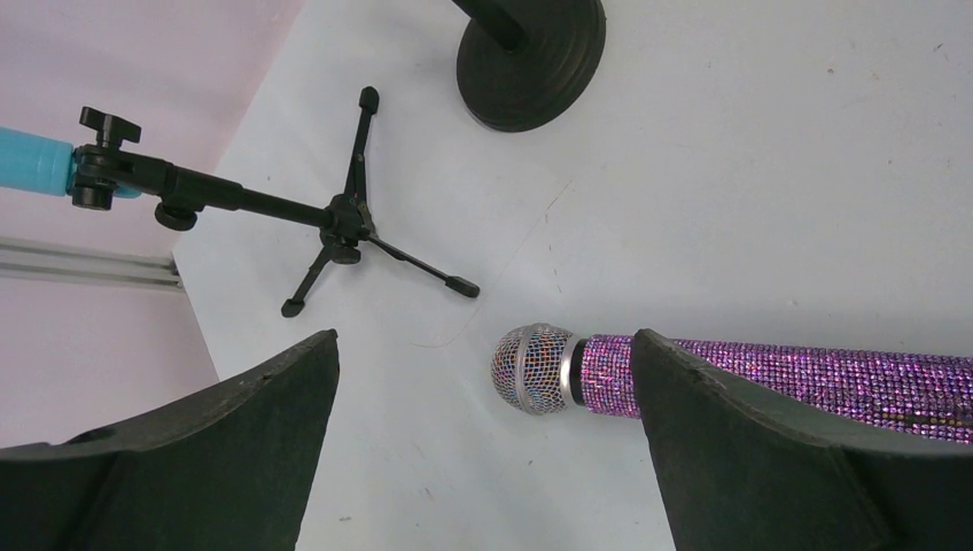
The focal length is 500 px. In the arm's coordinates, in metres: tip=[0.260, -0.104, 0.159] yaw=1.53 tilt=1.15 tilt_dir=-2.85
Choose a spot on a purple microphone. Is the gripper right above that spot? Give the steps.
Purple microphone: at (896, 390)
Where the gripper would land: (647, 347)
Gap right in the picture ≈ 0.103 m
Gap up in the picture ≈ -0.019 m
Picture right, in the arm's axes = (cos(yaw), sin(yaw)) = (cos(1.53), sin(1.53)) = (0.041, 0.999)
Picture up, in the arm's axes = (-sin(yaw), cos(yaw)) = (-0.999, 0.041)
Move = gap right × picture right + gap up × picture up = 0.103 × (0.041, 0.999) + (-0.019) × (-0.999, 0.041) = (0.023, 0.102) m
Goal = tip + move = (0.260, -0.104) + (0.023, 0.102) = (0.283, -0.002) m
Length of the move = √(0.023² + 0.102²) = 0.105 m
Lined up (within 0.02 m)? 0.105 ≥ 0.02, so no
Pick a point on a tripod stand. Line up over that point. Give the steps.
Tripod stand: at (352, 229)
Where the gripper would land: (647, 347)
Gap right in the picture ≈ -0.201 m
Gap up in the picture ≈ 0.090 m
Picture right, in the arm's axes = (cos(yaw), sin(yaw)) = (cos(1.53), sin(1.53)) = (0.041, 0.999)
Picture up, in the arm's axes = (-sin(yaw), cos(yaw)) = (-0.999, 0.041)
Move = gap right × picture right + gap up × picture up = -0.201 × (0.041, 0.999) + 0.090 × (-0.999, 0.041) = (-0.098, -0.197) m
Goal = tip + move = (0.260, -0.104) + (-0.098, -0.197) = (0.162, -0.301) m
Length of the move = √((-0.098)² + (-0.197)²) = 0.220 m
Lined up before moving (within 0.02 m)? 0.220 ≥ 0.02, so no
